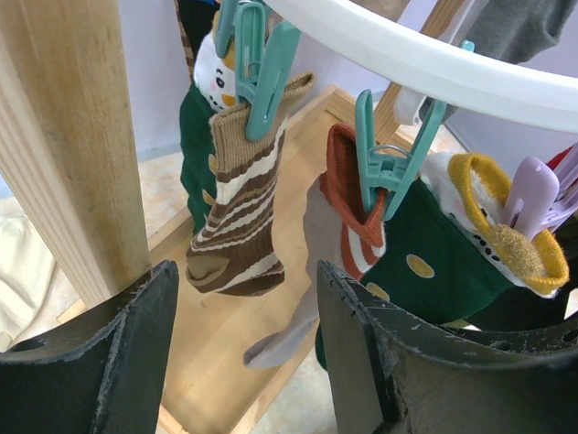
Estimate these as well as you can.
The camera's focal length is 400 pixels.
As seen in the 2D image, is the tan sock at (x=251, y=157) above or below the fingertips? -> above
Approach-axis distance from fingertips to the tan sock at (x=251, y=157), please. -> 0.070 m
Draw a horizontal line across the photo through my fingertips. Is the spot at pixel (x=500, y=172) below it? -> no
